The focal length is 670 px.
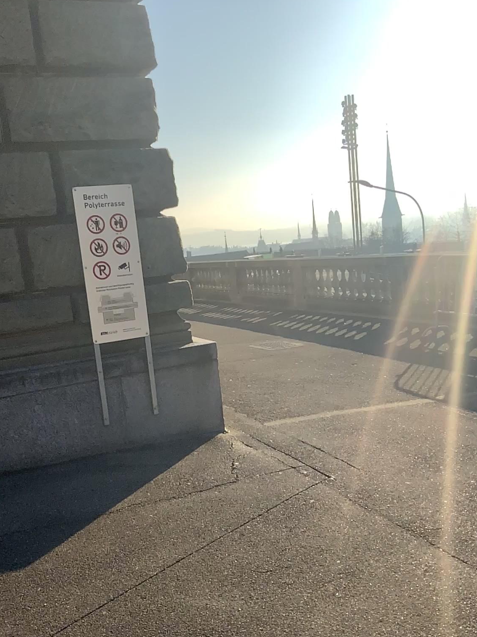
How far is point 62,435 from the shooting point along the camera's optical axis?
188 inches

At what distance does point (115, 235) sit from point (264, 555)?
2550mm

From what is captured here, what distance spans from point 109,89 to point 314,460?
2998 millimetres

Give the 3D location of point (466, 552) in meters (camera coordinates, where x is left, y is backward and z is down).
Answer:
(-1.07, -3.17, 1.10)

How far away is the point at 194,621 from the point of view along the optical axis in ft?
8.82

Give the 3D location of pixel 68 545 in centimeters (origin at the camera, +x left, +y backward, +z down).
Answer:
(88, -340, 117)

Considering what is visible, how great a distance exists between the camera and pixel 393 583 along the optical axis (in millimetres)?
2890

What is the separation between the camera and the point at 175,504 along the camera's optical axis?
3880 millimetres

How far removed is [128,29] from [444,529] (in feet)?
12.9

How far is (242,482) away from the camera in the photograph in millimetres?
4186

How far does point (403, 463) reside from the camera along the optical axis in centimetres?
443

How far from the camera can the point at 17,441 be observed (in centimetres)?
461

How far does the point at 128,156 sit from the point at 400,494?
3010mm

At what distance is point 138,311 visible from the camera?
486cm

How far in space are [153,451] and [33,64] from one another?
2.85 metres

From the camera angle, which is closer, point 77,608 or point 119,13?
point 77,608

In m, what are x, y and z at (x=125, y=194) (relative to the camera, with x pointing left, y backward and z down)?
(0.81, -4.79, -0.88)

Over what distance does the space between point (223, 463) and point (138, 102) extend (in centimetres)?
269

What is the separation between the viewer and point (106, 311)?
4832mm
